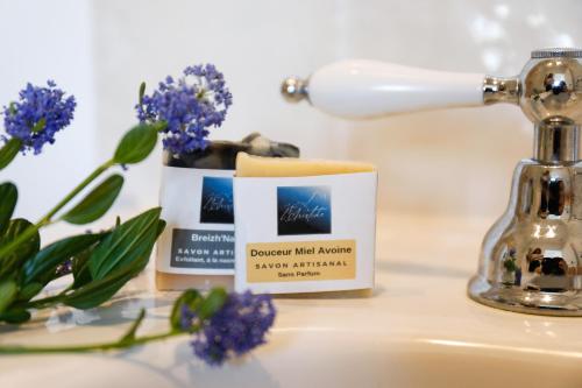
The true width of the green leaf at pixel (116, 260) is 0.8 in.
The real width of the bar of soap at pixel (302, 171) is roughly 2.6 in.
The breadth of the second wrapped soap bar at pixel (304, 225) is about 2.4 in.
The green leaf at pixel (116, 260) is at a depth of 19.0 in.
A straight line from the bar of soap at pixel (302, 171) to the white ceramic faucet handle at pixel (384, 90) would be 2.4 in long.
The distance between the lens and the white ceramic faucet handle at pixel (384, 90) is 21.5 in.
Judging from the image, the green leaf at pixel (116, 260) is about 2.1 in long.
